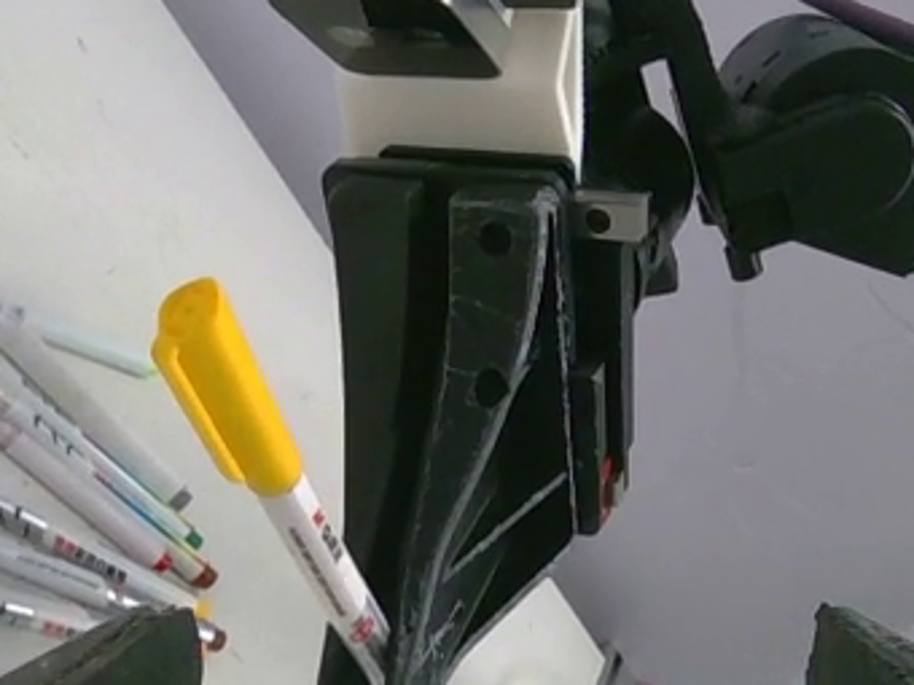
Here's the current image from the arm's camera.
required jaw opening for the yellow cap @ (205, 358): 0.5 inches.
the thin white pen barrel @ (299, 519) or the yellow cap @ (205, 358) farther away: The thin white pen barrel.
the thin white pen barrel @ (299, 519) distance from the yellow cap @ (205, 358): 1.6 inches.
